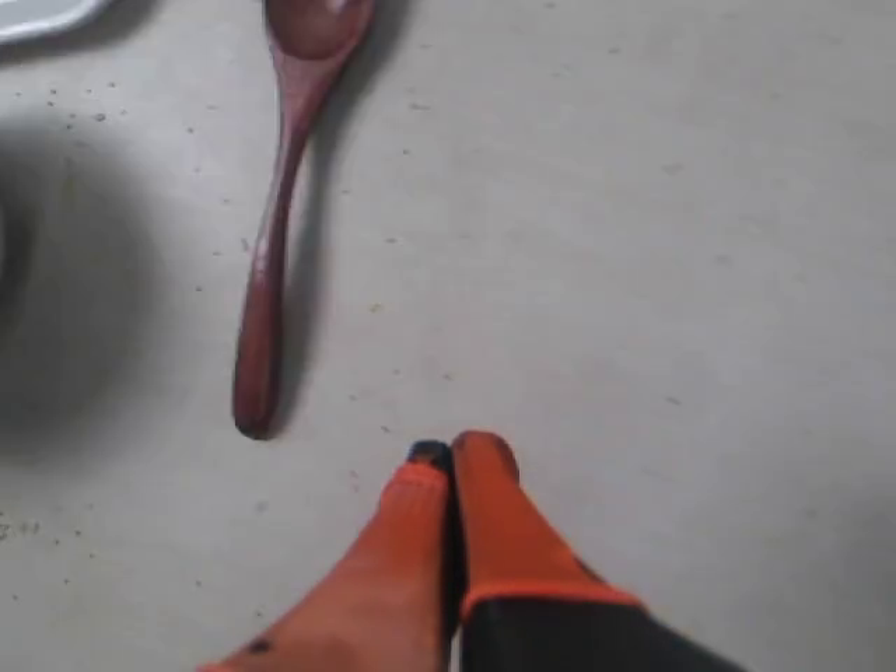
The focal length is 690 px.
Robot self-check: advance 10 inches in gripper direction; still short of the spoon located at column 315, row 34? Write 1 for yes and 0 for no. 0
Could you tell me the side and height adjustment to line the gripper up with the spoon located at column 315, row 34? 1.7 inches left; 3.1 inches up
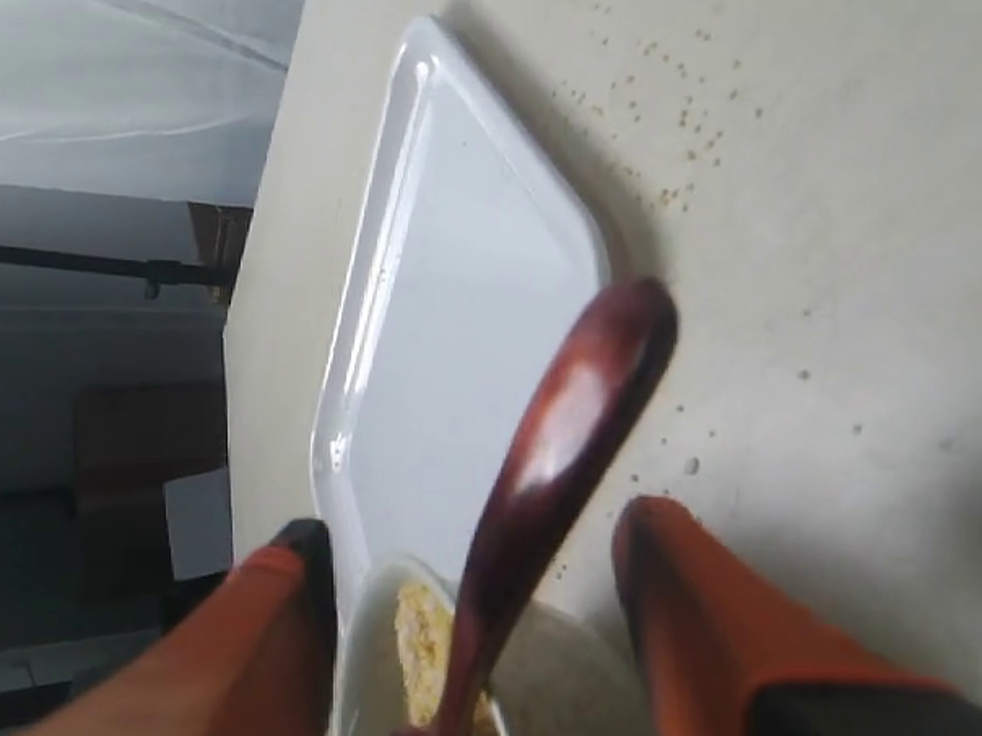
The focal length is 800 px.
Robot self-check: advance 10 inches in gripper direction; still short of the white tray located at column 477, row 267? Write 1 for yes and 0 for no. 0
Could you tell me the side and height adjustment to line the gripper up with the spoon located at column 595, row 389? 0.5 inches right; 1.6 inches up
